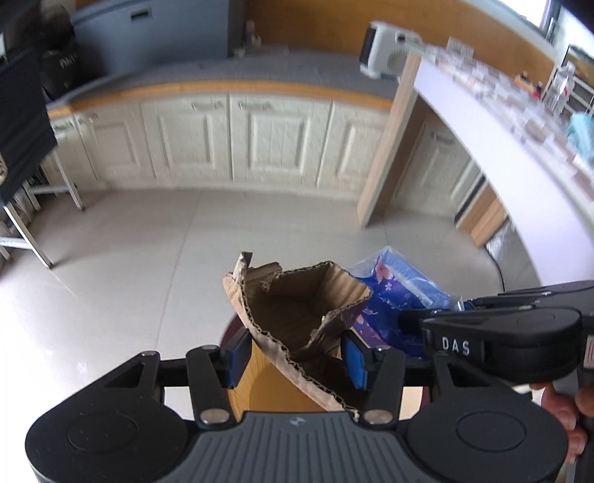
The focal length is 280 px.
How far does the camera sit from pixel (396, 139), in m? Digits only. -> 0.775
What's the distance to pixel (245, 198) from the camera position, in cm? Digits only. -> 115.2
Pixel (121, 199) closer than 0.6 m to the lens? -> No.
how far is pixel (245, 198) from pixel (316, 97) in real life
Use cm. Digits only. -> 53.5
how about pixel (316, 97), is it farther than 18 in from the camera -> Yes.
